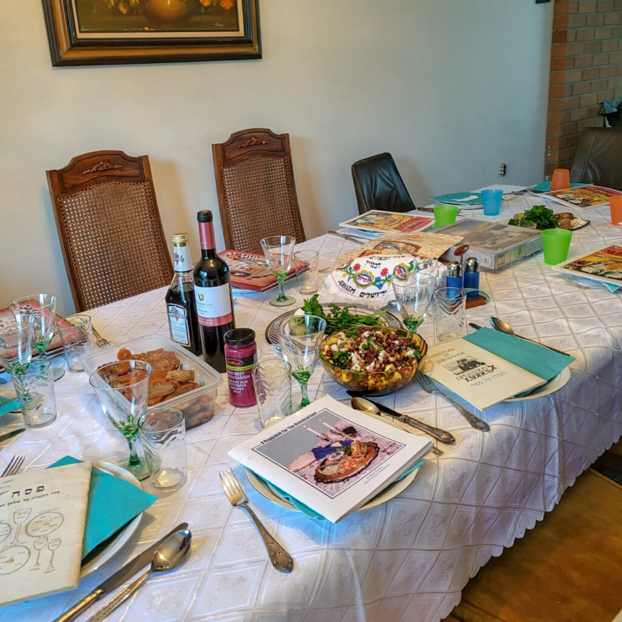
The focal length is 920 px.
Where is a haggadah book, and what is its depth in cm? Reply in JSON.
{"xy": [331, 457], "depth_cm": 135.5}
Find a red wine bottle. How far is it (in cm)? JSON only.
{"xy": [212, 296], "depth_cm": 160.8}
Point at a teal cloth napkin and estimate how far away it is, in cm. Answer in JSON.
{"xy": [314, 513], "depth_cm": 127.2}
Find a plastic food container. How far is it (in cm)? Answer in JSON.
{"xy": [185, 402], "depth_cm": 148.5}
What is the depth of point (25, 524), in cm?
126.4
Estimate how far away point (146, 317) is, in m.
1.97
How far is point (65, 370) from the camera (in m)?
1.73
